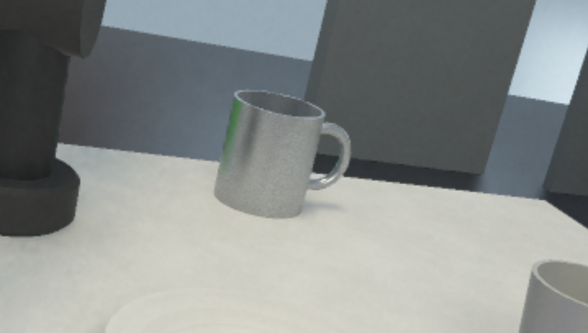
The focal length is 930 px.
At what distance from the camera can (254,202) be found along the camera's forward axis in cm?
77.2

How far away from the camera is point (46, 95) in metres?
0.622

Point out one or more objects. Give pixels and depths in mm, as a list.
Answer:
- mug [274,155]: 760 mm

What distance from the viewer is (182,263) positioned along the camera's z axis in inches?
25.52

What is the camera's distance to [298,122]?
2.480 ft

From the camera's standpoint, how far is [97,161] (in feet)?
2.678

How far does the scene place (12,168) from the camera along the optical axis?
0.628 meters
